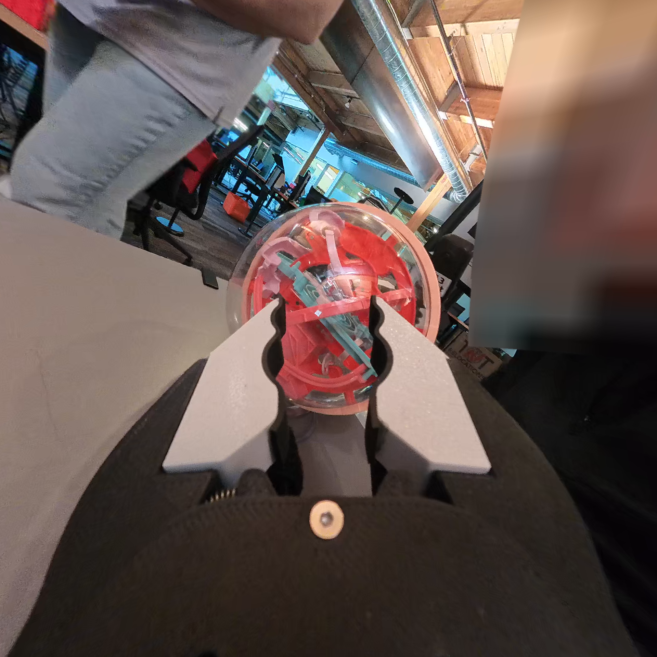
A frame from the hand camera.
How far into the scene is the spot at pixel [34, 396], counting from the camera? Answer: The depth is 0.142 m.
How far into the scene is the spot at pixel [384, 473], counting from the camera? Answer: The depth is 0.258 m.
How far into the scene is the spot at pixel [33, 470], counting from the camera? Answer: The depth is 0.120 m.
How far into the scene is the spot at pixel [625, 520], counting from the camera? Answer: The depth is 0.224 m.
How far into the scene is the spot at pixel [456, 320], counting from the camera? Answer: The depth is 3.753 m.
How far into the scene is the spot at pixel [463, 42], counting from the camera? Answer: The depth is 3.353 m.
